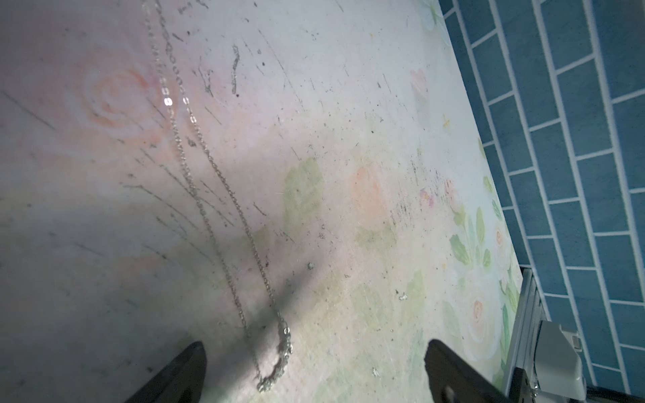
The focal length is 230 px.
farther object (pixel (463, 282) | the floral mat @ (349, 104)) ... pixel (463, 282)
